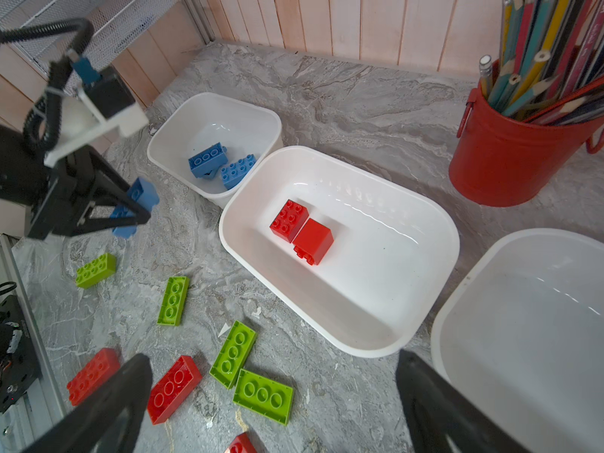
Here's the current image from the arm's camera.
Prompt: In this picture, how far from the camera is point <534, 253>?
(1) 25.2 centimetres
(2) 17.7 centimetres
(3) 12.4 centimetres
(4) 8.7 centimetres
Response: 1

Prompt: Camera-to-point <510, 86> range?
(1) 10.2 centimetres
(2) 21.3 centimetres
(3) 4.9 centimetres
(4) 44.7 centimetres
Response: 2

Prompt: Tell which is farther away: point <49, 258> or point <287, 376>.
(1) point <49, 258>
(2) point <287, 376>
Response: 1

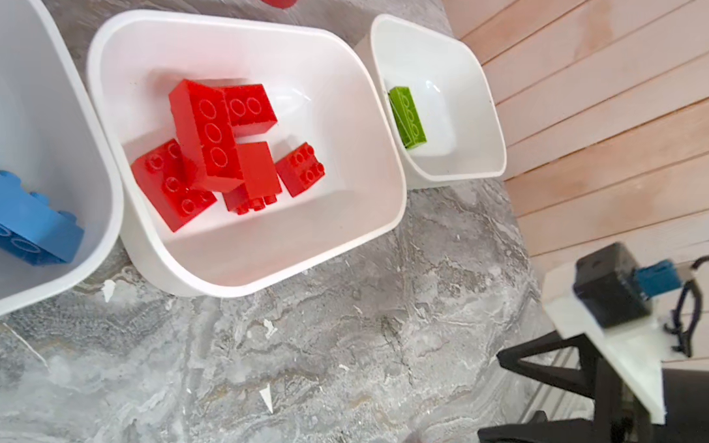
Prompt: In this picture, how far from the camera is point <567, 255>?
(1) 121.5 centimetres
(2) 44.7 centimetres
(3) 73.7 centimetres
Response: 3

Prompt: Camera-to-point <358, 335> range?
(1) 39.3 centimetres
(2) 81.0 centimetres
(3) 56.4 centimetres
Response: 1

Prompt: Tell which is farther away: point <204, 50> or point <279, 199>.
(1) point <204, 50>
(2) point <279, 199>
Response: 2

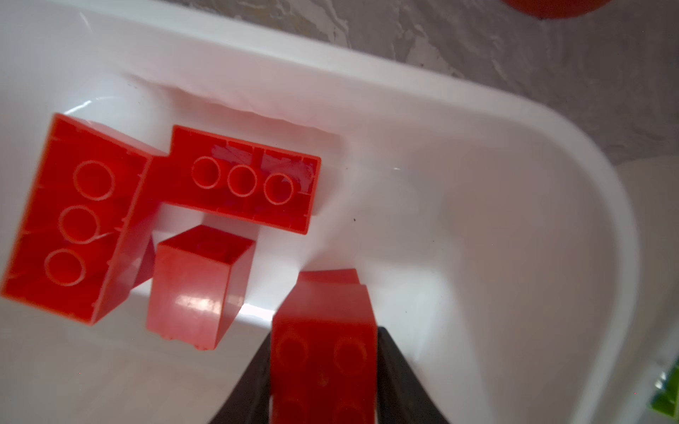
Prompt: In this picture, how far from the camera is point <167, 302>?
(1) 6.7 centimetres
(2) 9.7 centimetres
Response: 2

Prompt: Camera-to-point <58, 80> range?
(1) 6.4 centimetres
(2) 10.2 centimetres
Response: 2

